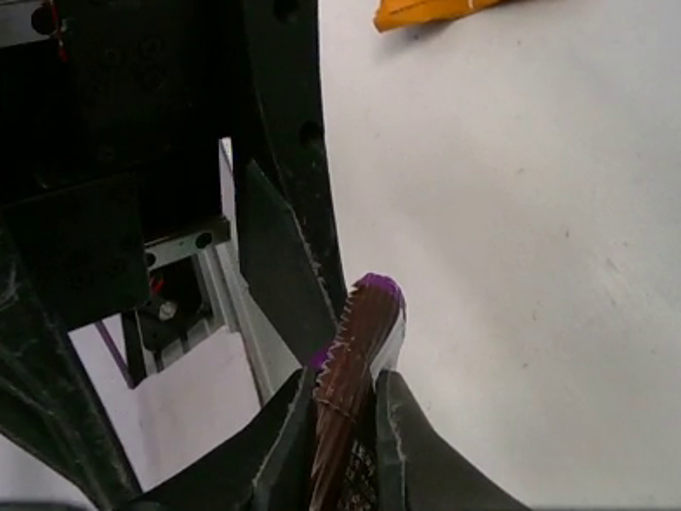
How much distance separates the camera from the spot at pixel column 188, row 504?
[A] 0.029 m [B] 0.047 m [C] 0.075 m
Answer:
C
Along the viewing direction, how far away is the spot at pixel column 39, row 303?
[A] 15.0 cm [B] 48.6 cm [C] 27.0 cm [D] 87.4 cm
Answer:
A
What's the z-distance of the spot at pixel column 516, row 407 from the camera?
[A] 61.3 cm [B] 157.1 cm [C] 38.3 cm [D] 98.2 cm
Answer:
C
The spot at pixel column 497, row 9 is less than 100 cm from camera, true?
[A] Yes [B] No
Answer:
A
